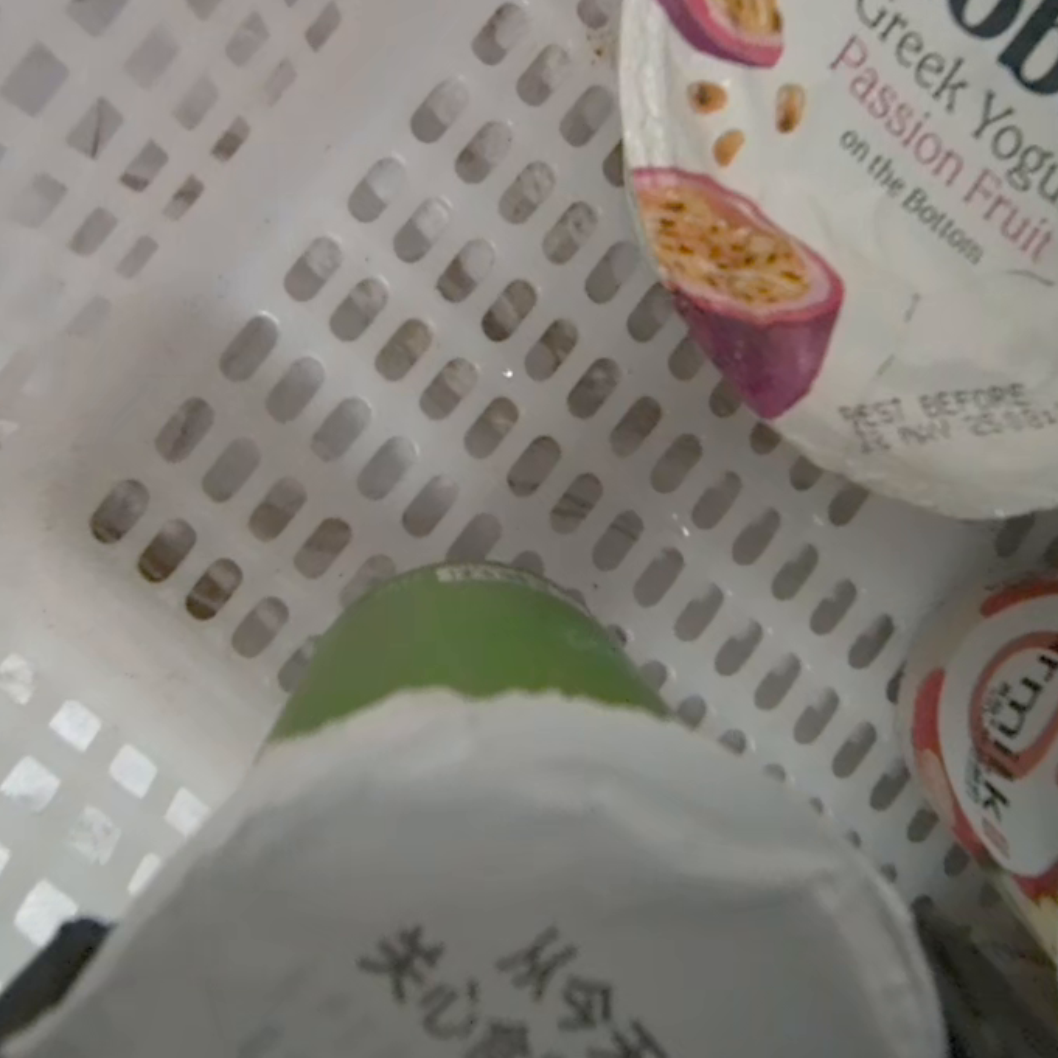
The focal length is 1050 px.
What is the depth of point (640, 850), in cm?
7.1
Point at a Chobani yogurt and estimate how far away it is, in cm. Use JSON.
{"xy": [995, 80], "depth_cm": 12.1}
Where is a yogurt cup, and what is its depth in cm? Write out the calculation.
Location: (479, 1037)
Edges: (62, 1000), (940, 1000)
Span in the image = 940 − 62 = 878 px
Physical span ≈ 6.1 cm
Depth = focal length × physical span ÷ span in the image = 1050 × 6.1 ÷ 878 = 7.3 cm
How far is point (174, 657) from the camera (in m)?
0.170
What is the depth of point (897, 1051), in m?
0.073
